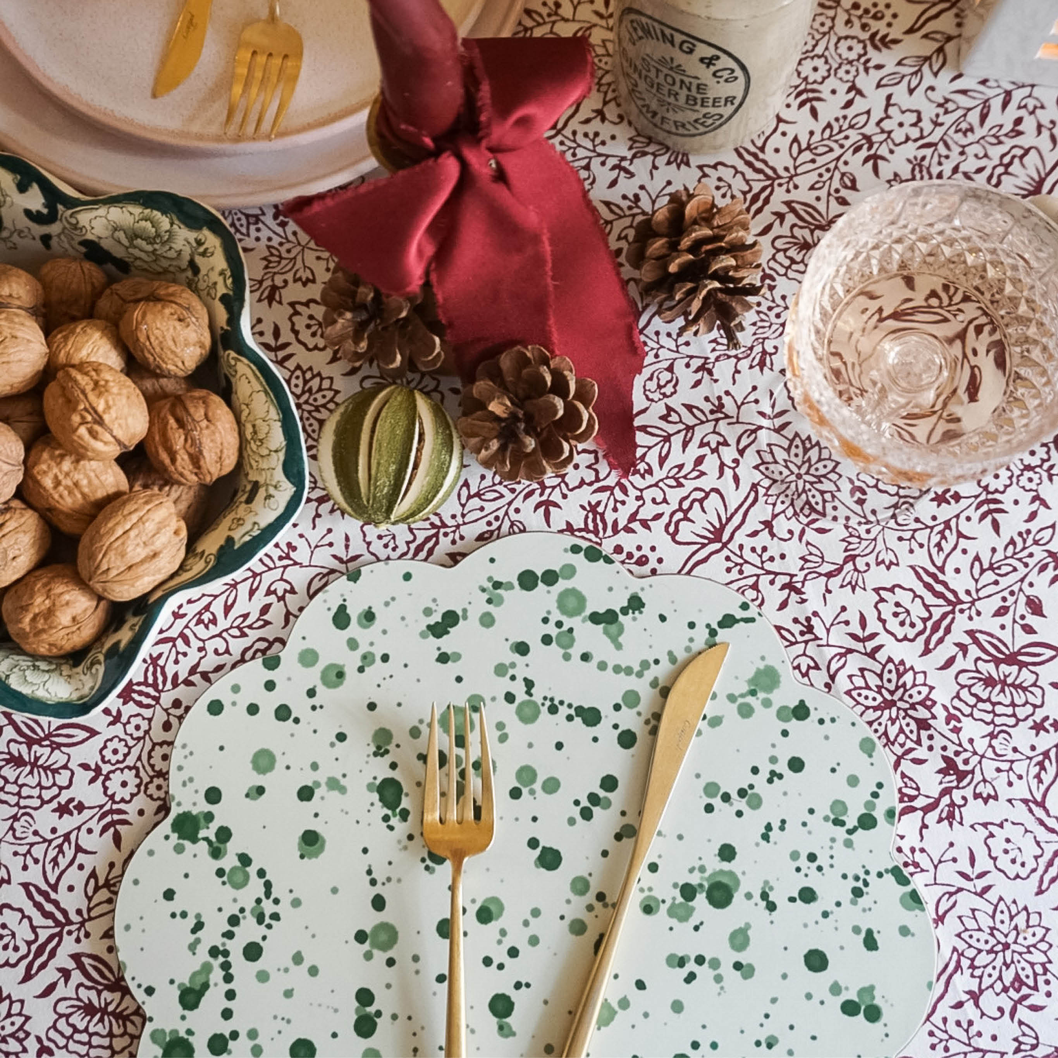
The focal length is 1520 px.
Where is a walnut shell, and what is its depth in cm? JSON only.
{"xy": [132, 546], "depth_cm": 49.8}
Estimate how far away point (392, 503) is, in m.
0.524
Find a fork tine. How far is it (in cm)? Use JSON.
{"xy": [430, 775], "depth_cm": 52.4}
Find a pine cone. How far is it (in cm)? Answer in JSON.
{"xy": [698, 262], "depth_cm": 53.5}
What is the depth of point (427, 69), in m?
0.433
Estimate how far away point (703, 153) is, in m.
0.573
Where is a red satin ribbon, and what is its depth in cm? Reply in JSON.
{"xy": [501, 231], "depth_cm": 48.7}
